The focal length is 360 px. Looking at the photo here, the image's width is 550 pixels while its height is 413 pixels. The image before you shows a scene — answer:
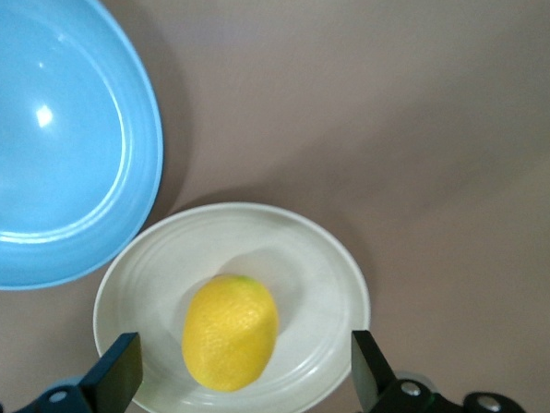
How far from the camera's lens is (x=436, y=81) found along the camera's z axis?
0.780 feet

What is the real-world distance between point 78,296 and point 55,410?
19.0cm

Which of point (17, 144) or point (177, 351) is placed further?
point (177, 351)

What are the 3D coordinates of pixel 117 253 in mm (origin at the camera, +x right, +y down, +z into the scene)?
(-99, 30, 223)

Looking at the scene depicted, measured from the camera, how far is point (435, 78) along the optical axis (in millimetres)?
237

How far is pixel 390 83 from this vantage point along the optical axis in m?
0.23

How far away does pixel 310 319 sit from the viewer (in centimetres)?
27.0

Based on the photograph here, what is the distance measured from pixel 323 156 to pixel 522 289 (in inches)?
8.44

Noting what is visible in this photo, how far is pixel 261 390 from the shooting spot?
287mm

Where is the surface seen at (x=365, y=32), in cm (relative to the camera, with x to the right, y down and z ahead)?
(5.7, -10.9, 22.3)

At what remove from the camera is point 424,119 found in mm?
246

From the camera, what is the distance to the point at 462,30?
0.23 m

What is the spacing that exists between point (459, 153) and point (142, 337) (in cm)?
26.9

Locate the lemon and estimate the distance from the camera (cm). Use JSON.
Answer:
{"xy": [230, 333], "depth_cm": 21.3}

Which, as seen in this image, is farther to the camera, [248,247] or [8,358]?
[8,358]

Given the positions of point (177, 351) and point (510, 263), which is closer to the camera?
point (177, 351)

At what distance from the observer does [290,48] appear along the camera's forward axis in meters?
0.22

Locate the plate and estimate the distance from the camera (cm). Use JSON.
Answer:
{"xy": [342, 289], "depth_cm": 25.8}

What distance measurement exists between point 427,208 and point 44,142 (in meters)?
0.26
